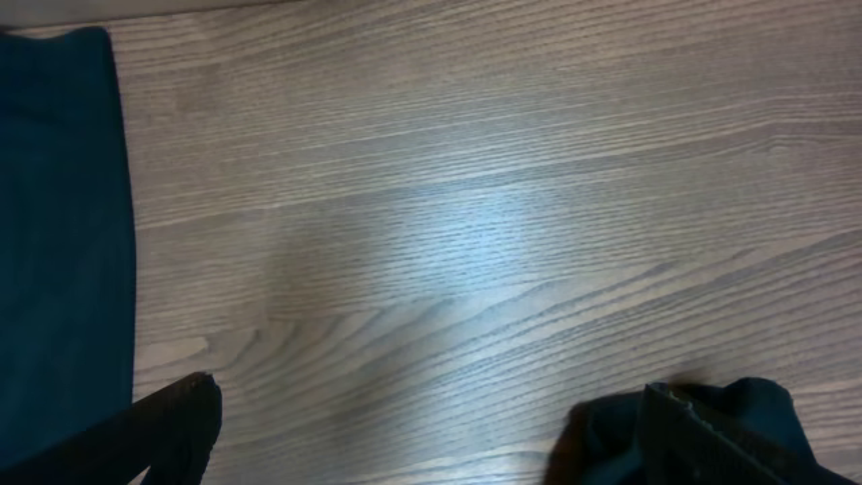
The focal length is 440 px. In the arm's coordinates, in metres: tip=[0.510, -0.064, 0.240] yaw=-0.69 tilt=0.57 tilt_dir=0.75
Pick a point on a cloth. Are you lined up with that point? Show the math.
Cloth: pixel (68, 224)
Going straight down, the gripper lands at: (403, 319)
Offset right in the picture: about -0.247 m
Offset up in the picture: about 0.067 m
Picture right, in the arm's axes = (cos(yaw), sin(yaw)) = (cos(-0.69), sin(-0.69)) = (0.771, -0.637)
Picture up, in the arm's axes = (-sin(yaw), cos(yaw)) = (0.637, 0.771)
Move = offset right * picture right + offset up * picture up = -0.247 * (0.771, -0.637) + 0.067 * (0.637, 0.771) = (-0.148, 0.209) m
Goal = tip + move = (0.510, -0.064) + (-0.148, 0.209) = (0.362, 0.145) m
Distance to move = sqrt((-0.148)^2 + 0.209^2) = 0.256 m
Lined up (within 0.02 m)? 0.256 >= 0.02, so no
